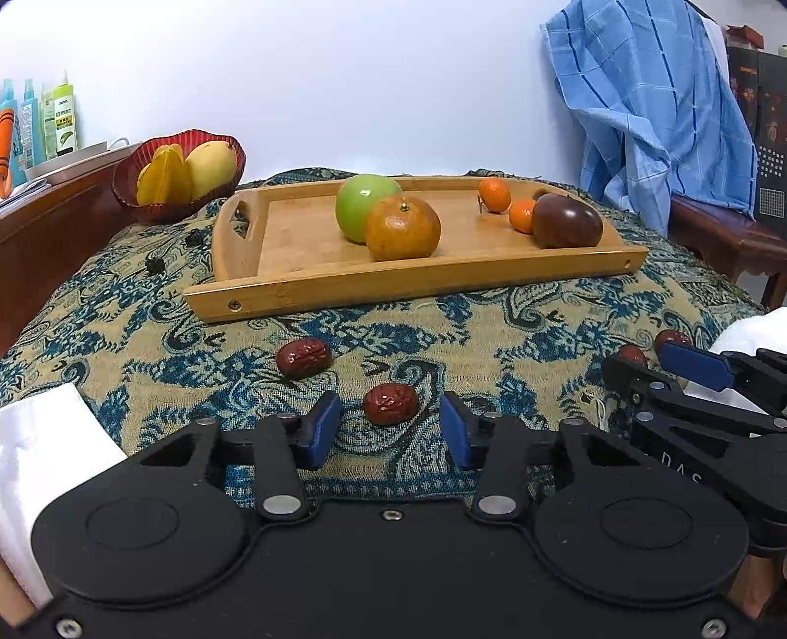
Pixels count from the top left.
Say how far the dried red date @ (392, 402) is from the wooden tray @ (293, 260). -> Approximately 15.9 cm.
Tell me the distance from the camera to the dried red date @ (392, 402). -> Approximately 16.7 cm.
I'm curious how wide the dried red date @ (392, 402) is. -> Approximately 2.7 cm.
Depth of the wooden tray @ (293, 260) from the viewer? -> Approximately 28.0 cm.
